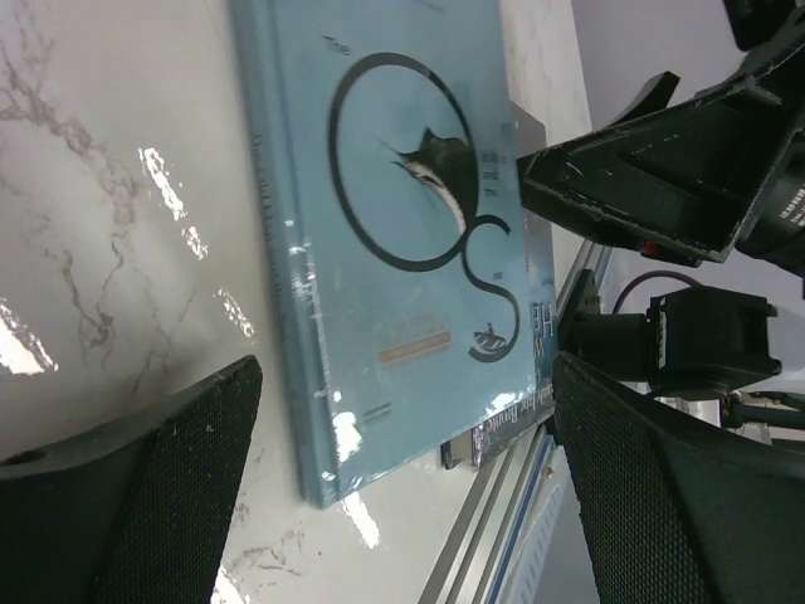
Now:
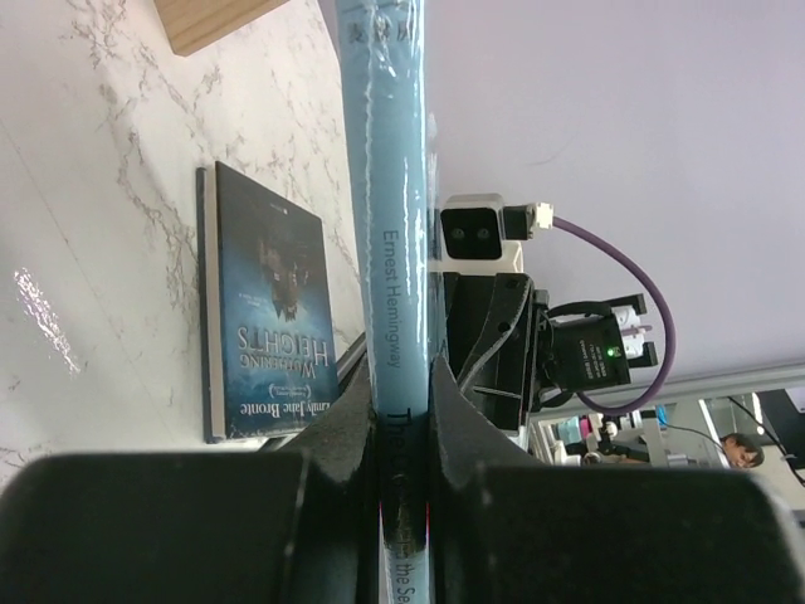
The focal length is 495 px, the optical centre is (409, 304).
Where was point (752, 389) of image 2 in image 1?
out of view
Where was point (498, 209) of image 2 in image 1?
moved
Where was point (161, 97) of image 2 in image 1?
out of view
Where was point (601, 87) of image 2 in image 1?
out of view
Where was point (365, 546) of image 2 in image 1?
on the gripper
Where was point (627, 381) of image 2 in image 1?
moved
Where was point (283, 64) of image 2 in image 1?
out of view
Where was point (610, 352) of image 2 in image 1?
moved
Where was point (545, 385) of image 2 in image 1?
moved
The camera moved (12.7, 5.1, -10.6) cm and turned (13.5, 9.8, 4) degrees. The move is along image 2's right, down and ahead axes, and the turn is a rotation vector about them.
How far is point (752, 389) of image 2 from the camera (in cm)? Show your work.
Same point in image 1: out of view, so can't triangulate
Depth by eye ≈ 73.3 cm
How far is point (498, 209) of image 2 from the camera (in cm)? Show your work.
Same point in image 1: it moved, so can't triangulate
Depth by eye ≈ 32.5 cm
